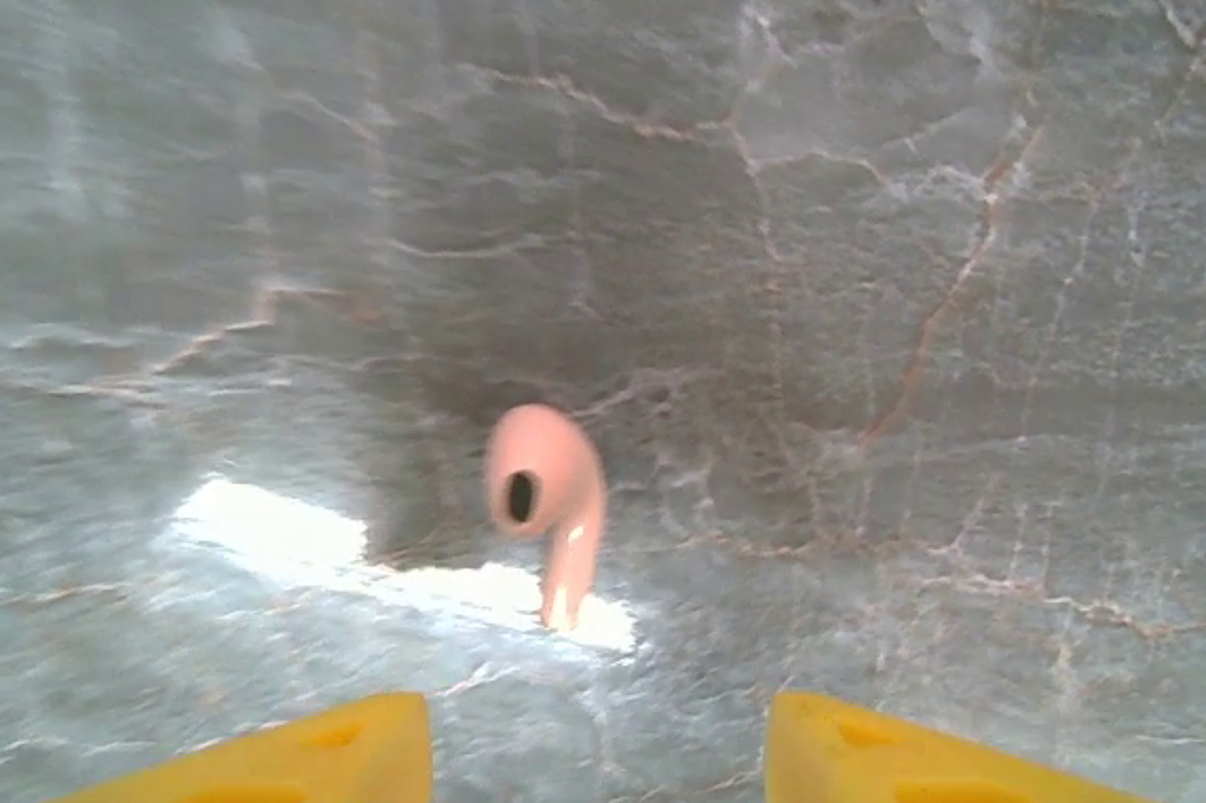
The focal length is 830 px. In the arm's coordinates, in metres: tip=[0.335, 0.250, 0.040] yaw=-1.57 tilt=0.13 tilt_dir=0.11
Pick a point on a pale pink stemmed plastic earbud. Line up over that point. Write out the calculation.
Pale pink stemmed plastic earbud: at (541, 465)
Going straight down, the gripper lands at: (601, 617)
Error right in the image ≈ -0.007 m
Error up in the image ≈ 0.026 m
Image right, in the arm's axes = (cos(yaw), sin(yaw)) = (cos(-1.57), sin(-1.57)) = (0.001, -1.000)
Image up, in the arm's axes = (-sin(yaw), cos(yaw)) = (1.000, 0.001)
Move = error right × image right + error up × image up = -0.007 × (0.001, -1.000) + 0.026 × (1.000, 0.001) = (0.026, 0.007) m
New position = tip + move = (0.335, 0.250) + (0.026, 0.007) = (0.361, 0.257) m
Length of the move = √(0.026² + 0.007²) = 0.027 m
Lined up to begin with (within 0.02 m)? 0.027 ≥ 0.02, so no
